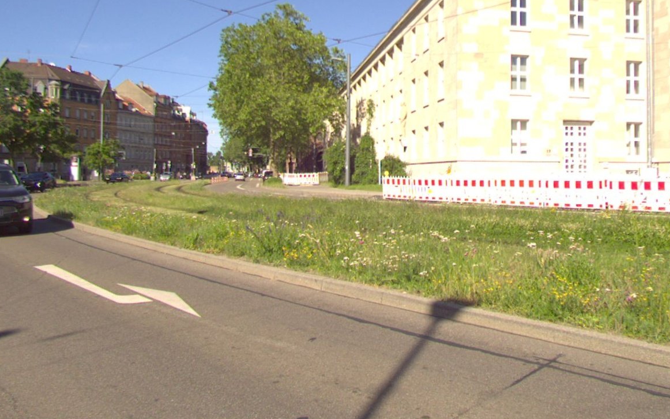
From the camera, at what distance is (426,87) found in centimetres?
3683

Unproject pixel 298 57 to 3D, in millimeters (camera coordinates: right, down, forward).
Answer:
(-3305, -13959, 54030)

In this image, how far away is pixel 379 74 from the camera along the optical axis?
169 feet

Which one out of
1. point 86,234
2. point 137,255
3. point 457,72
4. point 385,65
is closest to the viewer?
point 137,255

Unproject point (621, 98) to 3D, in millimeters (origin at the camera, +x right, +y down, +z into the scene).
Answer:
(16536, -6157, 31275)

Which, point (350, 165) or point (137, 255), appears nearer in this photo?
point (137, 255)

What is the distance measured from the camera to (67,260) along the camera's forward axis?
1037 centimetres

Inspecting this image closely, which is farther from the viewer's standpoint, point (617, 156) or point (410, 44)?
point (410, 44)

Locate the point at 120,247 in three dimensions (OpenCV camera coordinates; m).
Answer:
(-4.16, 0.69, 11.87)

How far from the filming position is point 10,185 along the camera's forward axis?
1544cm

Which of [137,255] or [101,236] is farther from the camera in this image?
[101,236]

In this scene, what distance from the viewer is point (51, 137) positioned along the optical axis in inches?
2706

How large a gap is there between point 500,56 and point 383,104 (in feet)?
71.8

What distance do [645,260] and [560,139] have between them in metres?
25.4

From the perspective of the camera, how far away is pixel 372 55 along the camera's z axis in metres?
52.4

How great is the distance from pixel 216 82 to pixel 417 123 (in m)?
29.6

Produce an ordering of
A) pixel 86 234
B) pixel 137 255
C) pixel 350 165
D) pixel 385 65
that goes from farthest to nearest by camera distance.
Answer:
pixel 385 65, pixel 350 165, pixel 86 234, pixel 137 255

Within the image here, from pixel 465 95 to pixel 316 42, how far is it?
26566 millimetres

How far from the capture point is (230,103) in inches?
2023

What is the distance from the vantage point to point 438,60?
33.3m

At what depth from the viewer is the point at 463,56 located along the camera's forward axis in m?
30.0

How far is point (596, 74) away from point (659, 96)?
3981 mm

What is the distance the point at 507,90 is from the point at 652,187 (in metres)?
15.1
